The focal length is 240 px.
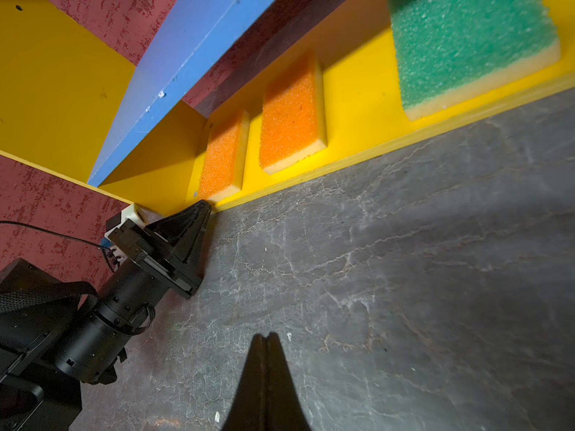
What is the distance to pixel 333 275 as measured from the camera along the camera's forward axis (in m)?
0.193

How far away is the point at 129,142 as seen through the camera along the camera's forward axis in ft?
0.659

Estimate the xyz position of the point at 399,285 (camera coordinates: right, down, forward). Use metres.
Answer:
(0.069, 0.041, 0.164)

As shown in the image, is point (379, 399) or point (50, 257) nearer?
point (379, 399)

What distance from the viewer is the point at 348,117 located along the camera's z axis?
21.9cm

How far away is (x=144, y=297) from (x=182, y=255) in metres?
0.053

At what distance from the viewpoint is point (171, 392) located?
26.6 centimetres

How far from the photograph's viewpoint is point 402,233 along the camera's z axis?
173 millimetres

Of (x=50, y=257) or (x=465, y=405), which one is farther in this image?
(x=50, y=257)

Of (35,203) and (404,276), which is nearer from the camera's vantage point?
(404,276)

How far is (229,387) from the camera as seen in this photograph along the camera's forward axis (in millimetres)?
219

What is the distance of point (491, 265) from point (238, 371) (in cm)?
20.1

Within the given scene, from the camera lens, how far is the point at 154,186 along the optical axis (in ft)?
1.129

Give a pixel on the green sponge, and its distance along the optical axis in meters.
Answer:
[469,52], 0.151 meters

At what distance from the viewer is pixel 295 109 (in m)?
0.237

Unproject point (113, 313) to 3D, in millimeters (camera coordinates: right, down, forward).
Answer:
(-170, 90, 222)

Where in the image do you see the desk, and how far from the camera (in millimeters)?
(405,280), 163 millimeters

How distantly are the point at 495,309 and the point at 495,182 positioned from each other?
65mm

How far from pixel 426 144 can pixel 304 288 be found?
13.6 cm
